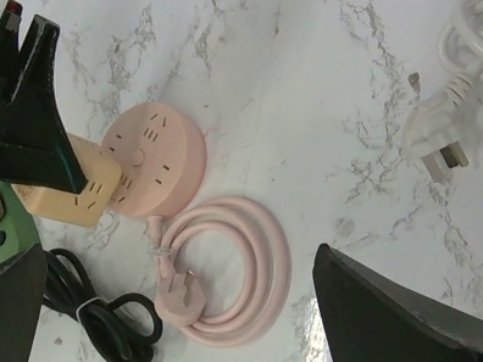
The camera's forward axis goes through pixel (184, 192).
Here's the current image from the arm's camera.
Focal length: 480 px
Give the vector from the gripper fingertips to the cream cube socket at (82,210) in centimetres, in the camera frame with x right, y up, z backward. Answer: (-7.5, 0.7, -21.0)
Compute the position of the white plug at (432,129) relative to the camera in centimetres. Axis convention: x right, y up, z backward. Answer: (14.2, 3.6, -27.1)
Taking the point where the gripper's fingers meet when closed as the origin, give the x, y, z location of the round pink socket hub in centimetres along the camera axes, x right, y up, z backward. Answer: (-2.0, 5.9, -24.3)
